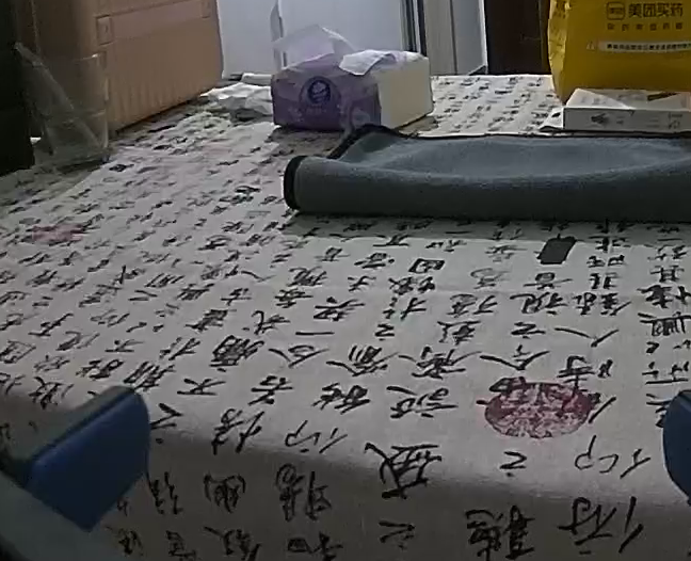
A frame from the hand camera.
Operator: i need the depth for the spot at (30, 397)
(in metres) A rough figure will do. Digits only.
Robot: 0.35
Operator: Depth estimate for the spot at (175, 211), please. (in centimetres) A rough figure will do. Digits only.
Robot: 58
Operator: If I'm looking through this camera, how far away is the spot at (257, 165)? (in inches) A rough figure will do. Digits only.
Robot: 27
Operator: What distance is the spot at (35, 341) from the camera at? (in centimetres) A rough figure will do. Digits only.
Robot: 40
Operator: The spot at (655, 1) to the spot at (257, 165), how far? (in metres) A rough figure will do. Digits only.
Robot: 0.43
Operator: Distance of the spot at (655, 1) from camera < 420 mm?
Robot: no
